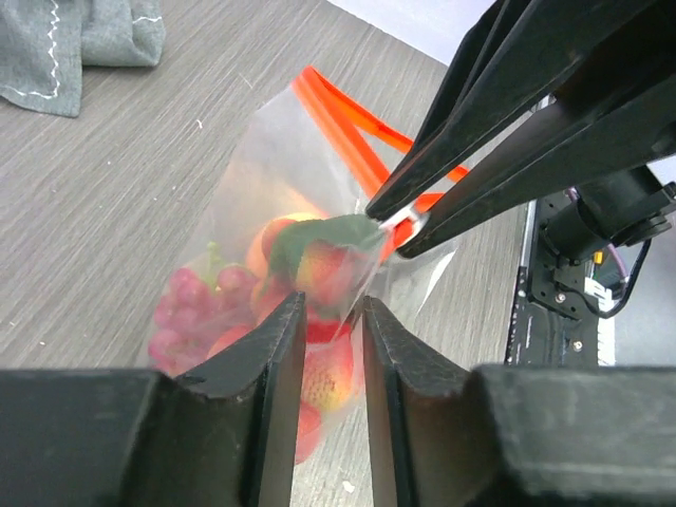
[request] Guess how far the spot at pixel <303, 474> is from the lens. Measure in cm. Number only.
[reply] 31.7
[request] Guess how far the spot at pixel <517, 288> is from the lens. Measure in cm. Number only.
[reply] 46.9
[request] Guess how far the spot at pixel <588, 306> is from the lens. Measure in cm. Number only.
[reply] 46.5
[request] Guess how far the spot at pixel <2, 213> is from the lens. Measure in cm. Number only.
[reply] 34.2
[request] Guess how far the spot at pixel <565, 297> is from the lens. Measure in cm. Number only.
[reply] 47.4
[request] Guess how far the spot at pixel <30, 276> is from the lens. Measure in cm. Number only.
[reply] 32.5
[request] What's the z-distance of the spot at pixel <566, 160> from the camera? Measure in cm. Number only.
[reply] 10.1
